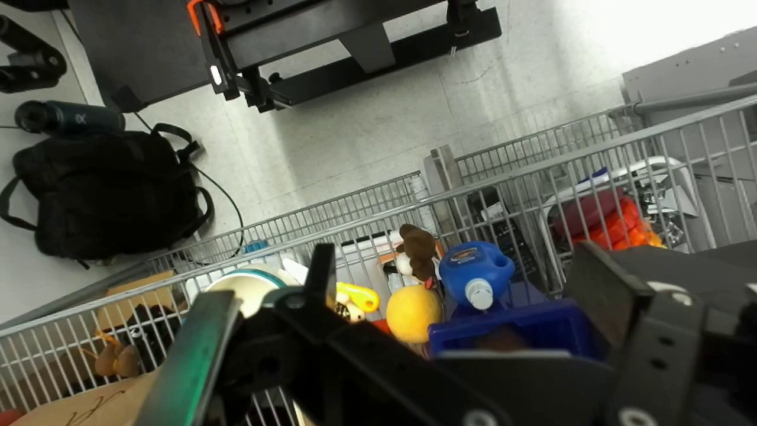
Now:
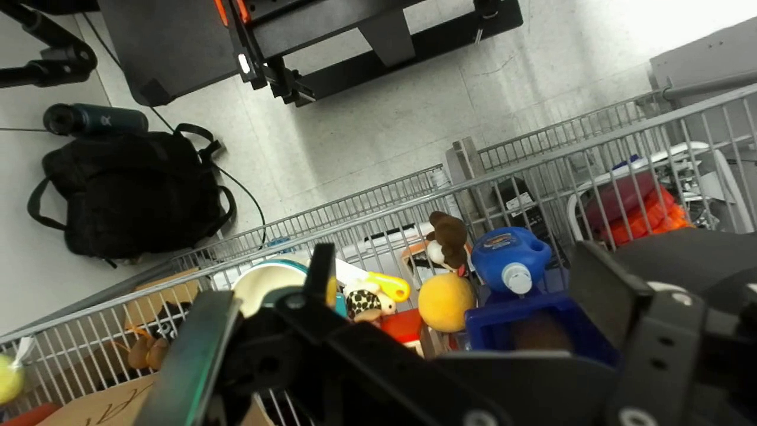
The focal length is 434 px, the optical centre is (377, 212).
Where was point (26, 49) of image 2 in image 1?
out of view
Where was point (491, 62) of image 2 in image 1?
[471, 71]
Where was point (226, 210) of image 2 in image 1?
[203, 212]
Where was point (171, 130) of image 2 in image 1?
[149, 129]
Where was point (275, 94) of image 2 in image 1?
[250, 104]
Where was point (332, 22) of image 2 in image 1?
[307, 35]
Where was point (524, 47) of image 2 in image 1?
[502, 57]
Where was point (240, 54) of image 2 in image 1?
[212, 66]
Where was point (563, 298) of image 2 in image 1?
[526, 314]
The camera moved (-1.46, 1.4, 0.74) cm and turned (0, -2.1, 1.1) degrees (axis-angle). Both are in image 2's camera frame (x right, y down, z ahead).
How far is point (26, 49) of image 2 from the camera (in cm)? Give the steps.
In image 1: out of view, so can't triangulate
Depth ≈ 110.8 cm
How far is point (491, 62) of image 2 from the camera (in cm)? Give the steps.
In image 1: (471, 71)
Lens distortion: small
With the camera's turn undone = (471, 71) rotated by (0, 2.1, -1.1) degrees = (485, 68)
Disparity in x = 485 − 491 = -6 px, too small to triangulate
Depth ≈ 114.4 cm
